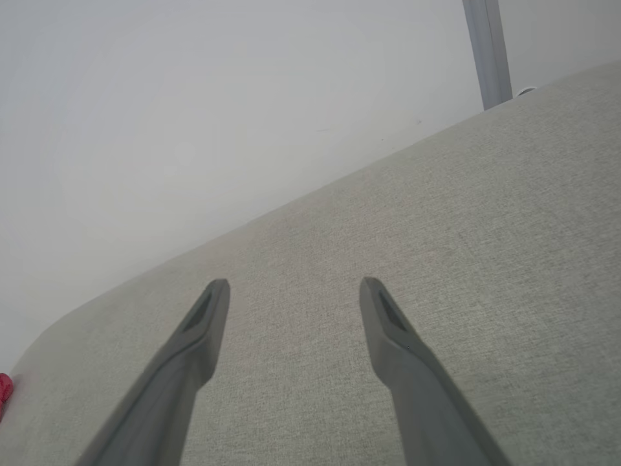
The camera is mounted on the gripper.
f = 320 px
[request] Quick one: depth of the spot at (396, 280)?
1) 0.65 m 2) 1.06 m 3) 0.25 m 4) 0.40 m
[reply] 3
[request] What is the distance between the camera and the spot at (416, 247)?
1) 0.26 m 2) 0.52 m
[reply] 1
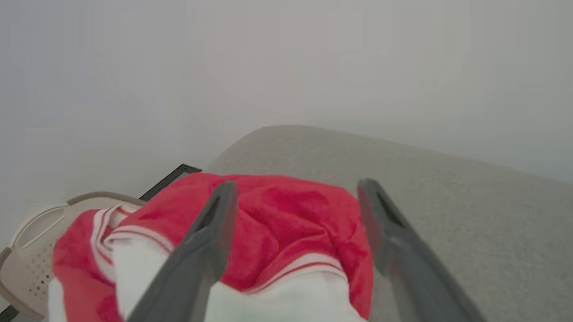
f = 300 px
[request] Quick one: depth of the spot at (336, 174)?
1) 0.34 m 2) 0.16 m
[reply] 1
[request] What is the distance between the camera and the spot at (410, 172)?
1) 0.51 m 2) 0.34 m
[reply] 2
